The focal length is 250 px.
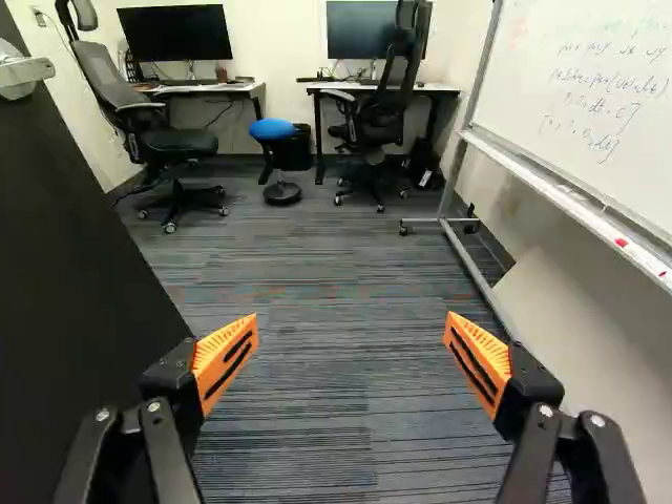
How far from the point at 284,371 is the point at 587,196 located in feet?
3.948

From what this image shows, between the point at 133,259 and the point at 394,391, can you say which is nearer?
the point at 133,259

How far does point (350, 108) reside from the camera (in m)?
1.663

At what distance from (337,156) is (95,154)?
216.3 centimetres

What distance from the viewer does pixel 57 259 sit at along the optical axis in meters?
0.397

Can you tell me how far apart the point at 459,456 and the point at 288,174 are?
2580 mm

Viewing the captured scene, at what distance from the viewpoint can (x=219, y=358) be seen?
141 mm

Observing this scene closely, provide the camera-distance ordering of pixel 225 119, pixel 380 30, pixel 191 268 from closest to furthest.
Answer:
1. pixel 191 268
2. pixel 380 30
3. pixel 225 119

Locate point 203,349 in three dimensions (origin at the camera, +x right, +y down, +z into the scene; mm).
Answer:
(-77, 47, 135)

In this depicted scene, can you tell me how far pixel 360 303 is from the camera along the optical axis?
1.318m

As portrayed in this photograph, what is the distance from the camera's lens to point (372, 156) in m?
2.005

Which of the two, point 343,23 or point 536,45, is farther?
point 343,23

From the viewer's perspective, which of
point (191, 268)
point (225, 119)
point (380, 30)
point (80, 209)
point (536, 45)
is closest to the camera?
point (80, 209)

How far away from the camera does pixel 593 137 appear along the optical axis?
0.684 metres

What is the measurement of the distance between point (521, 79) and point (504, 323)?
100.5cm

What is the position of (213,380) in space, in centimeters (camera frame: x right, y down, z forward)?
(-7.1, 6.3, 13.5)

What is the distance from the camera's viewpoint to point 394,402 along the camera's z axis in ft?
3.124

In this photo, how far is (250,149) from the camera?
2.785 m

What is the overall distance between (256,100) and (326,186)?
966 millimetres

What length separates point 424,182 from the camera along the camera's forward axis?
2304mm

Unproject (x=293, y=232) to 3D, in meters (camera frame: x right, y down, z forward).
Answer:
(-0.375, -0.221, 1.816)

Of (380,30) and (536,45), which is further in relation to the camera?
(380,30)

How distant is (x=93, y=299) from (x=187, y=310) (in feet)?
2.899
